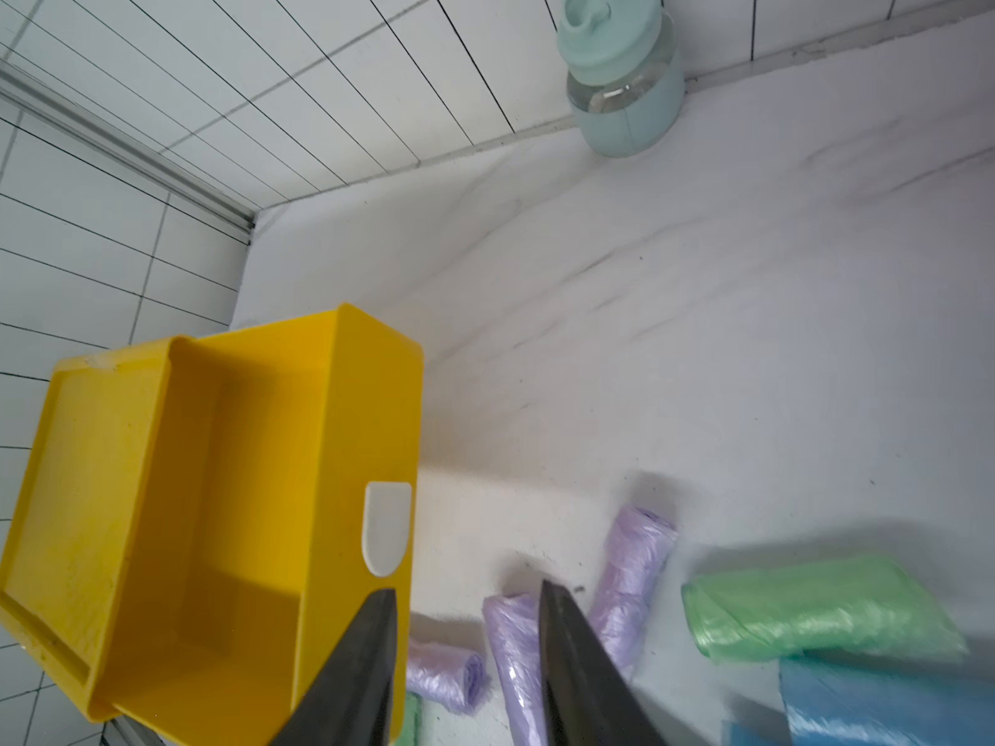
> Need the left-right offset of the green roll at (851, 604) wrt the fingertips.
19.2 centimeters to the right
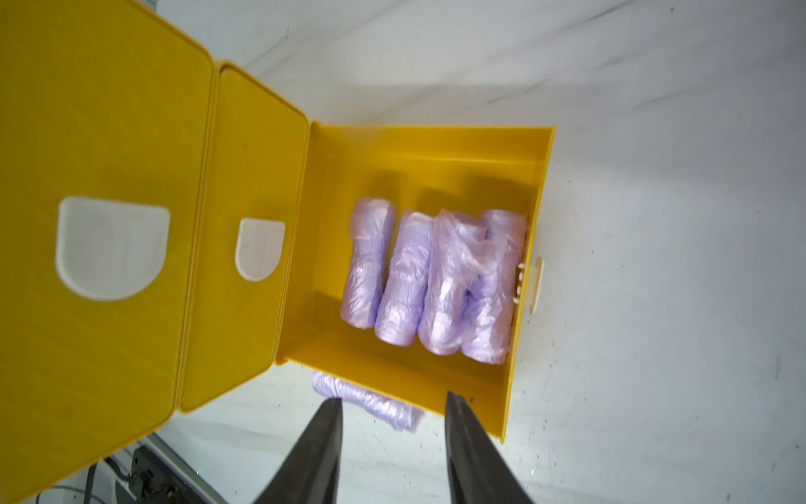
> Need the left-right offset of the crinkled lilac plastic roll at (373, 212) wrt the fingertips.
1.9 centimeters to the left
